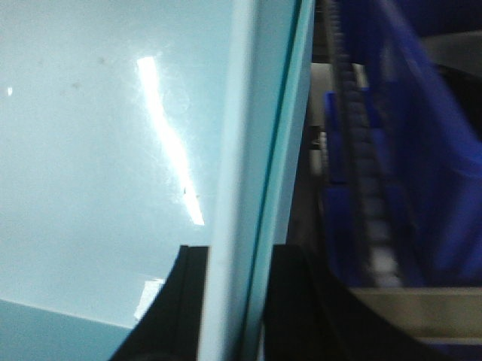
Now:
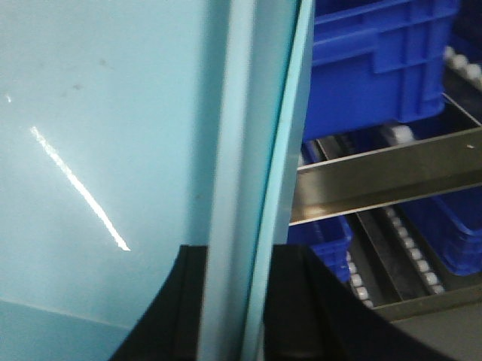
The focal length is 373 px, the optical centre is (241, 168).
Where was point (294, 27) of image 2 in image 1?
[294, 22]
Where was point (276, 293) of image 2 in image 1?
on the gripper
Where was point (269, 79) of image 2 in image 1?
[269, 74]
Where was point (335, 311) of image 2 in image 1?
on the gripper
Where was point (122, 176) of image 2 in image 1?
[121, 173]
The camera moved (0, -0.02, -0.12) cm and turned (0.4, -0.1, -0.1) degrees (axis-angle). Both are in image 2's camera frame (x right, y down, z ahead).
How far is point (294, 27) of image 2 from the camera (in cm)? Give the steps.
Match in image 1: (294, 22)
Lens distortion: small
With the camera's turn undone = (294, 22) rotated by (-0.4, 0.1, 0.1) degrees = (295, 25)
Parallax in y = 25 − 27 = -2 px, too small to triangulate
Estimated depth ≈ 12.0 cm
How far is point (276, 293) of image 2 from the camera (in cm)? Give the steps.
Match in image 1: it moves with the camera, so can't triangulate
Estimated depth ≈ 8.6 cm
